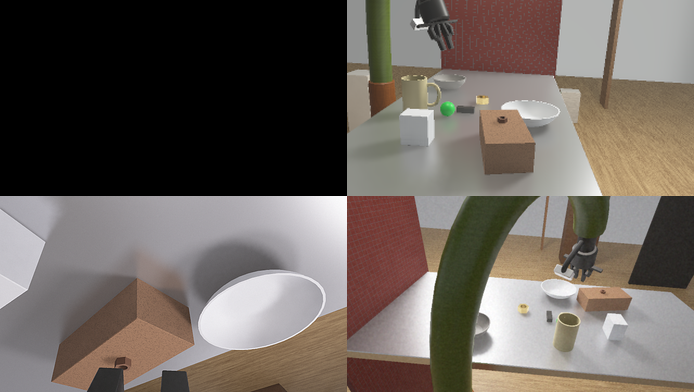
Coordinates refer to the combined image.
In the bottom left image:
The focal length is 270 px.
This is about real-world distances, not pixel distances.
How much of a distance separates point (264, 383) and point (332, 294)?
247.5 centimetres

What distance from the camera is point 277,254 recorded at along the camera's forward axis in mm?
321

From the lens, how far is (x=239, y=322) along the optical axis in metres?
0.406

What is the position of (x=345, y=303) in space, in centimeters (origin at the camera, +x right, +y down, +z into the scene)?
(26.0, 1.5, 40.9)

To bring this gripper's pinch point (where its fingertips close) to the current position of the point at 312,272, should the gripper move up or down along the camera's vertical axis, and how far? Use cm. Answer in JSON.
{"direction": "up", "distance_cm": 6.3}

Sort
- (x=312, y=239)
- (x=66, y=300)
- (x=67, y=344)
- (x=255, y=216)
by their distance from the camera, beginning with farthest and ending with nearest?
(x=67, y=344) > (x=66, y=300) > (x=312, y=239) > (x=255, y=216)

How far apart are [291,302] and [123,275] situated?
23.3 cm

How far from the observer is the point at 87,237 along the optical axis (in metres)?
0.281

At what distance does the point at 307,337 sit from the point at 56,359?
201.6 centimetres

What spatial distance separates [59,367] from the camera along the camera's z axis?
1.255ft

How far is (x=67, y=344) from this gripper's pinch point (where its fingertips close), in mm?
325

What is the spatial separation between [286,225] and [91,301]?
253 mm

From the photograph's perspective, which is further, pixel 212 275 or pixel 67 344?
pixel 67 344

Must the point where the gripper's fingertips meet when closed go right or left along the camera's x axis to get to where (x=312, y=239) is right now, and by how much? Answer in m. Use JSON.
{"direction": "right", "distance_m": 0.171}

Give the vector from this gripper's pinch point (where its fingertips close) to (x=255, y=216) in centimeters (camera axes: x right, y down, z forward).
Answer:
(9.7, -11.6, 17.0)

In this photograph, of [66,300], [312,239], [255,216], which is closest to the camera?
[255,216]

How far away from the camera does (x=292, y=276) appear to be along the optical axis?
13.00 inches

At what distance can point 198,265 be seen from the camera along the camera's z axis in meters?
0.325

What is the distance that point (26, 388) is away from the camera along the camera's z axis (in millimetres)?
533

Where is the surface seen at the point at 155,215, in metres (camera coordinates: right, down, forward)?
(-0.018, -0.078, 0.269)

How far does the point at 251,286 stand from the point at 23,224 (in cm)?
27.2

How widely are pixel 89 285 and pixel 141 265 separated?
72 millimetres

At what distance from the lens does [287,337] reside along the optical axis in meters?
0.394

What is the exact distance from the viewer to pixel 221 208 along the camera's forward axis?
269 millimetres

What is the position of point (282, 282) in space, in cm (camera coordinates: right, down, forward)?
(14.3, -1.5, 35.3)

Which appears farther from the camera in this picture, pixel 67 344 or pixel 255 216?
pixel 67 344

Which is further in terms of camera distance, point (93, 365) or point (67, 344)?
point (67, 344)
